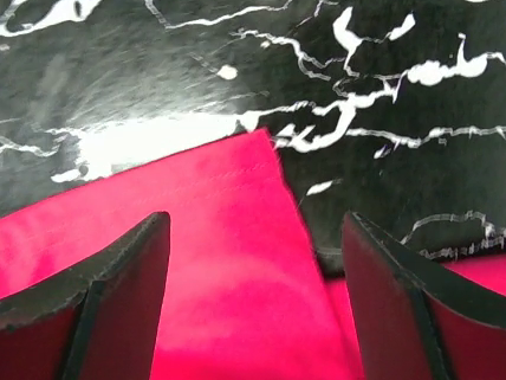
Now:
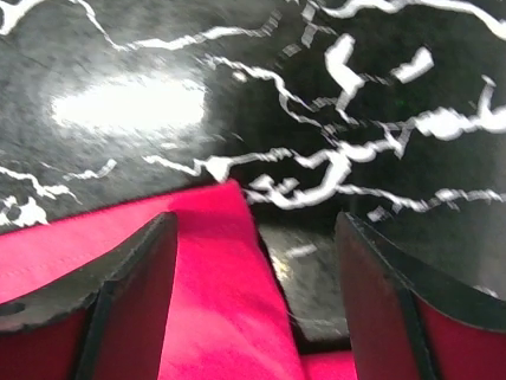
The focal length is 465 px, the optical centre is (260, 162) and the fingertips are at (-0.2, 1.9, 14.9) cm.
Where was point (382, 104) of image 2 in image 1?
[379, 60]
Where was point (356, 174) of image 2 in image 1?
[361, 119]
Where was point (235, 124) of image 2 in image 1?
[263, 84]
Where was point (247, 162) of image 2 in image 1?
[270, 114]
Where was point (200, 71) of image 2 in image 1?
[234, 42]
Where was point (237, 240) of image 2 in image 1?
[265, 183]
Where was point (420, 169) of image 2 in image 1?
[413, 112]
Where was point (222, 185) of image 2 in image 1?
[253, 135]
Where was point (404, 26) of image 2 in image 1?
out of view
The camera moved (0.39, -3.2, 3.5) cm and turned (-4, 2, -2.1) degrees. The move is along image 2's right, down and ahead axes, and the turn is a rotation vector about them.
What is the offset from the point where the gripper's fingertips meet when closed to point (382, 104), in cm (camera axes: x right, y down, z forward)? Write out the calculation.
Same point in image 1: (379, 60)
Lens distortion: small
Without the rotation = (379, 60) rotated by (4, -2, 2.1) degrees = (368, 31)
Parallax in y = 31 − 104 = -73 px
Pixels from centre = 31 − 162 = -131 px
Depth = (focal length × move down − pixels from centre × move ahead) / parallax = (465 × (-3.2) − (-131) × 3.5) / (-73) = (-1488 − (-458.5)) / (-73) = -1029.5 / (-73) = 14.1 cm
Right of the camera = (x − centre x) × depth / focal length = (382 − 260) × 14.1 / 465 = 3.7 cm
Down from the camera = (y − centre y) × depth / focal length = (104 − 162) × 14.1 / 465 = -1.8 cm
From the fingertips = (right, down, depth) − fingertips = (3.7, -1.8, 14.1) − (-0.2, 1.9, 14.9) = (3.9, -3.7, -0.8) cm
Between the fingers? no
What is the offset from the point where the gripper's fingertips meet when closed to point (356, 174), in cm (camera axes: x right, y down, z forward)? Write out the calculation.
Same point in image 1: (361, 119)
Lens distortion: small
Without the rotation = (361, 119) rotated by (4, -2, 2.1) degrees = (347, 90)
Parallax in y = 90 − 174 = -84 px
Pixels from centre = 90 − 162 = -72 px
Depth = (focal length × move down − pixels from centre × move ahead) / parallax = (465 × (-3.2) − (-72) × 3.5) / (-84) = (-1488 − (-252)) / (-84) = -1236 / (-84) = 14.7 cm
Right of the camera = (x − centre x) × depth / focal length = (356 − 260) × 14.7 / 465 = 3.0 cm
Down from the camera = (y − centre y) × depth / focal length = (174 − 162) × 14.7 / 465 = 0.4 cm
From the fingertips = (right, down, depth) − fingertips = (3.0, 0.4, 14.7) − (-0.2, 1.9, 14.9) = (3.2, -1.5, -0.2) cm
Between the fingers? maybe
